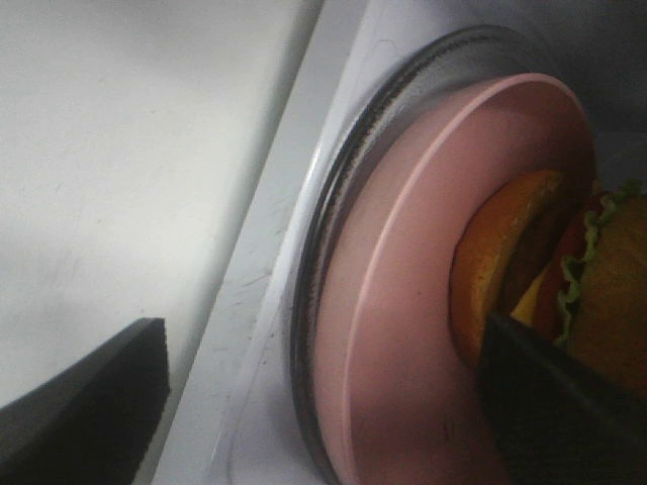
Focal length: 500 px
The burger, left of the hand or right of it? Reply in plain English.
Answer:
The lateral correction needed for the burger is to the right.
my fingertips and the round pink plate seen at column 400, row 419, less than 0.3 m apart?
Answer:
yes
